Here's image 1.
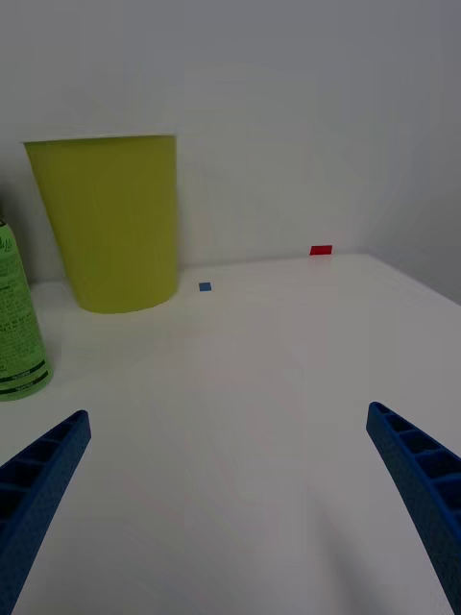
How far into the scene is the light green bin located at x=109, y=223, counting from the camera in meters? about 0.471 metres
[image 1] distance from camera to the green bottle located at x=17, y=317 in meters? about 0.336 metres
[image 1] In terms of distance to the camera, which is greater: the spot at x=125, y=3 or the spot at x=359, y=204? the spot at x=359, y=204
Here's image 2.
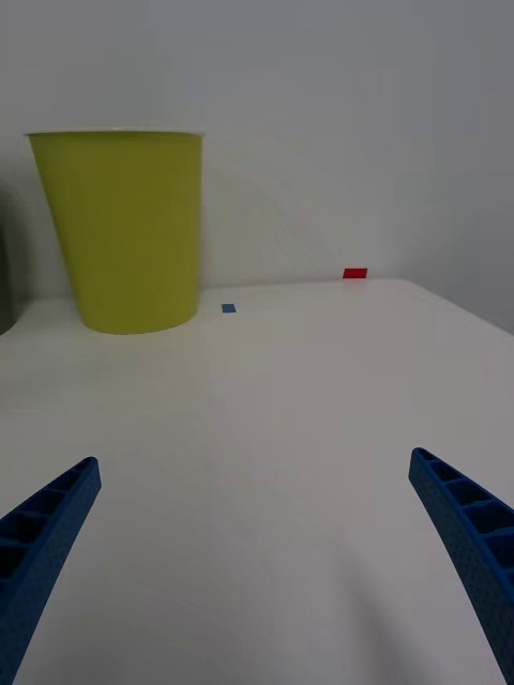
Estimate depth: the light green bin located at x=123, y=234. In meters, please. about 0.464 metres
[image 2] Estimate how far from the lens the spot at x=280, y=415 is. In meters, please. about 0.360 metres
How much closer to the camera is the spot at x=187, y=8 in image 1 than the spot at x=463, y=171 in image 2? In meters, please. 0.153 metres
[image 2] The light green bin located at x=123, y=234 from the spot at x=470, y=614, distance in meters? about 0.442 metres
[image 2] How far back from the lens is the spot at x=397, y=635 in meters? about 0.197 metres
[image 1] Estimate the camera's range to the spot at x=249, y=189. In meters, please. about 0.652 metres
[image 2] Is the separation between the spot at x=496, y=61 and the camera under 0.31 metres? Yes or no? no
